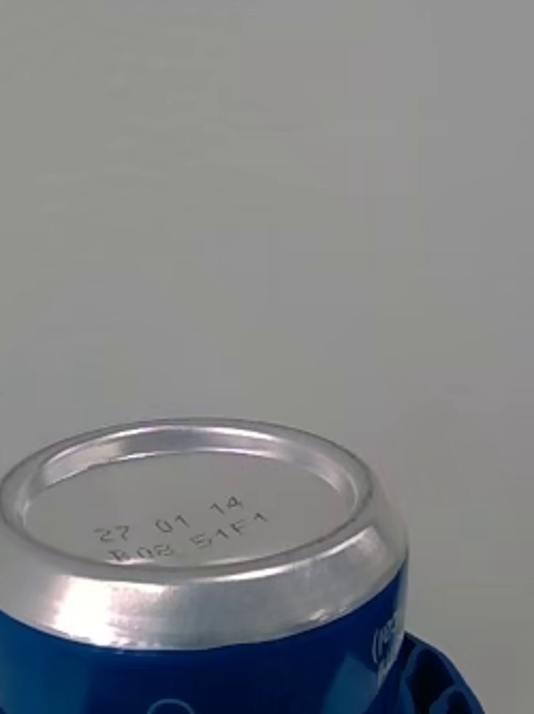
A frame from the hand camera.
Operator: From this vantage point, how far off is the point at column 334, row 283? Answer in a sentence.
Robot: The point at column 334, row 283 has a depth from the camera of 10.6 in.
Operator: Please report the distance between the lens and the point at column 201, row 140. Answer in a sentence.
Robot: In camera coordinates, the point at column 201, row 140 has a depth of 9.7 in.
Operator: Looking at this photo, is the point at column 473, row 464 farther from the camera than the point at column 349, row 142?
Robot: yep
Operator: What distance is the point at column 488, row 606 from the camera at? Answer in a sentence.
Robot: From the look of it, the point at column 488, row 606 is 13.3 in from the camera.
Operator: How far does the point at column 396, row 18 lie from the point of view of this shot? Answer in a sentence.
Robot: Seen from the camera, the point at column 396, row 18 lies at a depth of 10.5 in.
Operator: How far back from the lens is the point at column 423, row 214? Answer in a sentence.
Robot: The scene depth at the point at column 423, row 214 is 11.0 in.
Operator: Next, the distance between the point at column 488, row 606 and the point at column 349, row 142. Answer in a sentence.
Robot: The segment joining the point at column 488, row 606 and the point at column 349, row 142 has a length of 7.6 in.
